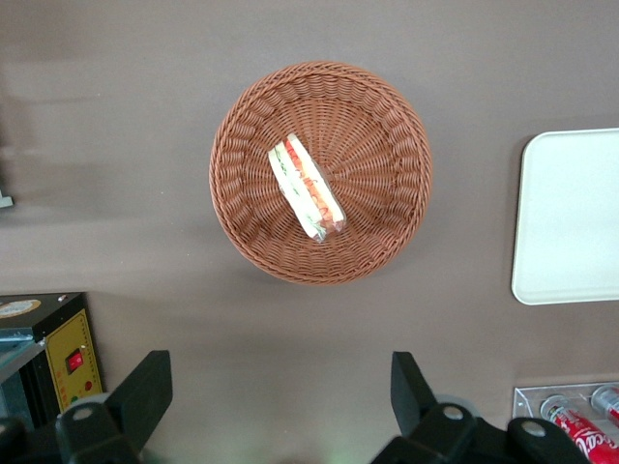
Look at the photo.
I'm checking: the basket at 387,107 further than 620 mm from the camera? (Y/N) N
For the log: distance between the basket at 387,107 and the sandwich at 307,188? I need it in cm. about 15.4 cm
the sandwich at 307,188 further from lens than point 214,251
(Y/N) N
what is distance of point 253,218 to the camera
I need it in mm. about 548 mm
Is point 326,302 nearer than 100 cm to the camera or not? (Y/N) Y
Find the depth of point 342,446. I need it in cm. about 66.9 cm
